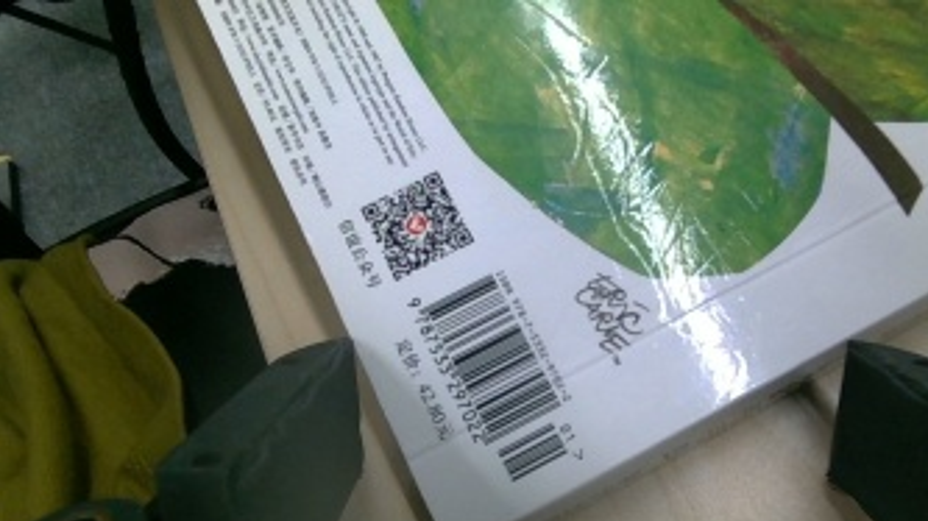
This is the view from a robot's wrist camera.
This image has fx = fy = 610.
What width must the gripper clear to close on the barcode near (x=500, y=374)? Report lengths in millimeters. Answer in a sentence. My estimate is 12 millimeters.
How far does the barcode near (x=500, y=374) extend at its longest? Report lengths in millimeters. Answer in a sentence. That's around 22 millimeters.
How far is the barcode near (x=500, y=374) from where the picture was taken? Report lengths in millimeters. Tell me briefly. 87 millimeters from the camera.
